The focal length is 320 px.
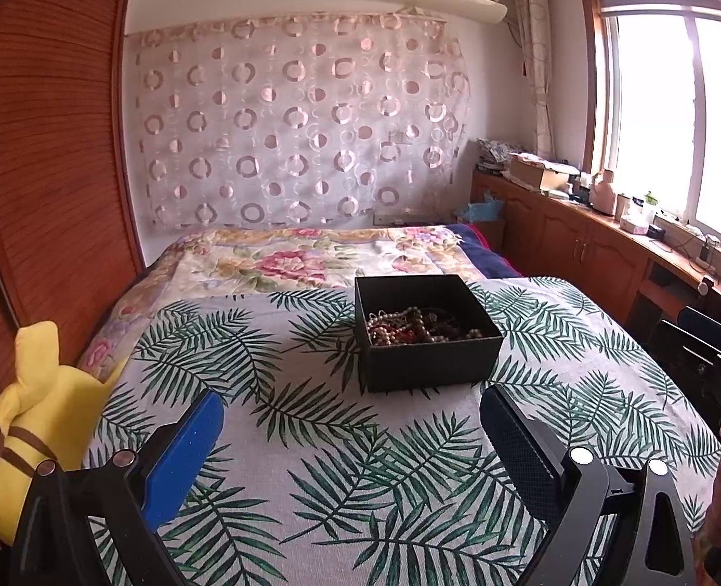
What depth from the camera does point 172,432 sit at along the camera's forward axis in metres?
0.08

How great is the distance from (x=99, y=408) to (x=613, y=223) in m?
1.89

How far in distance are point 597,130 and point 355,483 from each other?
2.17 metres

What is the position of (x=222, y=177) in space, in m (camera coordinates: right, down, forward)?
(-0.893, -0.758, 1.854)

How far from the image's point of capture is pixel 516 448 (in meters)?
0.08

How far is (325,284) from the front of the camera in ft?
3.40

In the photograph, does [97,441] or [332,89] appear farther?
[332,89]

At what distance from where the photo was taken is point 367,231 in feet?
4.77

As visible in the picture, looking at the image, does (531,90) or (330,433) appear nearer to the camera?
(330,433)

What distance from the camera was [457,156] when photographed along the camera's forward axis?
2.06m

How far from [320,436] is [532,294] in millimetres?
386

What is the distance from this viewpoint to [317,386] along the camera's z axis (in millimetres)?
292

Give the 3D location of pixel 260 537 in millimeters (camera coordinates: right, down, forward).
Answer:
(-66, 164, 161)

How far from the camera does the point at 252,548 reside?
0.498ft

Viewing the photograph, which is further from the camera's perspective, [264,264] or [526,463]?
[264,264]

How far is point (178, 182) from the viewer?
5.867 ft

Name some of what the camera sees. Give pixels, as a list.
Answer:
- black open box (429,334)

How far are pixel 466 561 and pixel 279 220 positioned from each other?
2.14m
